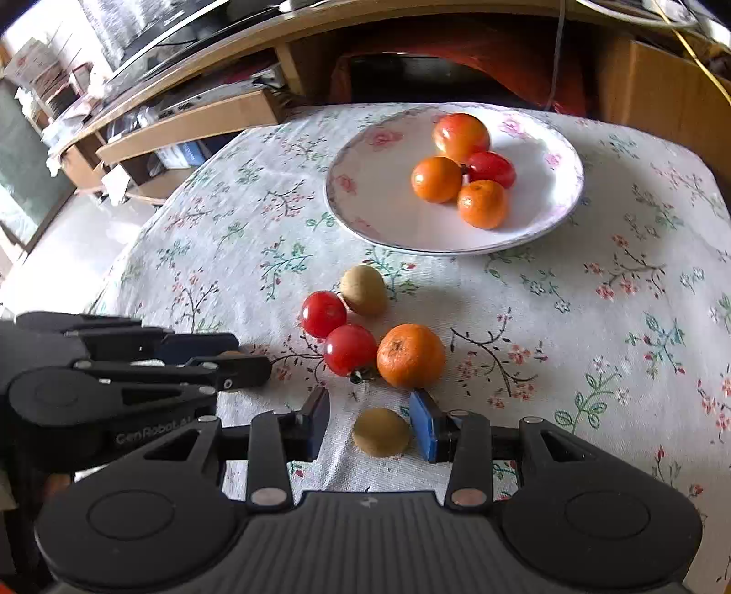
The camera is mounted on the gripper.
Question: Not the length, the width: how wide is the orange at column 410, row 359 in cm?
Answer: 3.2 cm

Question: Give me the direct distance from the white floral plate at column 371, row 198 to the orange at column 410, row 359. (Unit: cm)
Answer: 13.6 cm

Question: What's the depth of the orange at column 410, row 359 in this frame in cm?
Answer: 15.2 cm

Question: closest to cam between the white floral plate and the red oblong tomato at column 491, row 166?
Answer: the red oblong tomato

